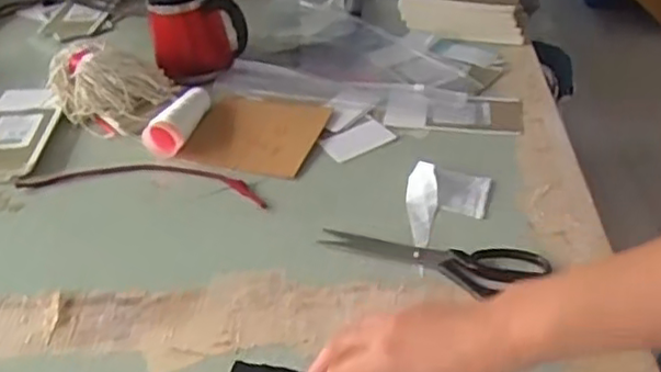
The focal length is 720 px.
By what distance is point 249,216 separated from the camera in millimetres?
739

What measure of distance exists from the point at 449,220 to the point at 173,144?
12.21 inches

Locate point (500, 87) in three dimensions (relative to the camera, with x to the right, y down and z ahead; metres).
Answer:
(0.212, -0.123, 0.884)

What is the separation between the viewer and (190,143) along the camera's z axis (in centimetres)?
80.6

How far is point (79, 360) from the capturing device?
0.61m

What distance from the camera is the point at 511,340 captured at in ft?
1.33

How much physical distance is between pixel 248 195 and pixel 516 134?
311 millimetres

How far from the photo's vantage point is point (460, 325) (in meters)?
0.43

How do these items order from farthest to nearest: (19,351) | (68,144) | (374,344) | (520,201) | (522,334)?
(68,144) → (520,201) → (19,351) → (374,344) → (522,334)

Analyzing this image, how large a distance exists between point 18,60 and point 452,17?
64.0 cm

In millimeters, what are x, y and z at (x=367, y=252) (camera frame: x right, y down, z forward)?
(36, 63, 683)

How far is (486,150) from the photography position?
79.5 cm

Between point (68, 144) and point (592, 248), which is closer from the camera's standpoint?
point (592, 248)

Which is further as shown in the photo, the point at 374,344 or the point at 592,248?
the point at 592,248

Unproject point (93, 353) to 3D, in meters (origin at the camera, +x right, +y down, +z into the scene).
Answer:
(-0.192, 0.137, 0.611)

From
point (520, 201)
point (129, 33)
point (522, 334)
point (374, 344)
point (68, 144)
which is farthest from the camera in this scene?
point (129, 33)

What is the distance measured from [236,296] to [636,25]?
193.0 centimetres

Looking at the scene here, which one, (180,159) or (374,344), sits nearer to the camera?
(374,344)

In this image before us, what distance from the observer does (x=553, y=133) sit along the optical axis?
2.619ft

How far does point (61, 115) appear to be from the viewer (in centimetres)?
85.2

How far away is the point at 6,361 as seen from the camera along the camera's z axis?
2.011ft

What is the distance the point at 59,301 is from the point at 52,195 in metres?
0.15

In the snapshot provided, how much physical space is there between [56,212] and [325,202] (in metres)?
0.27
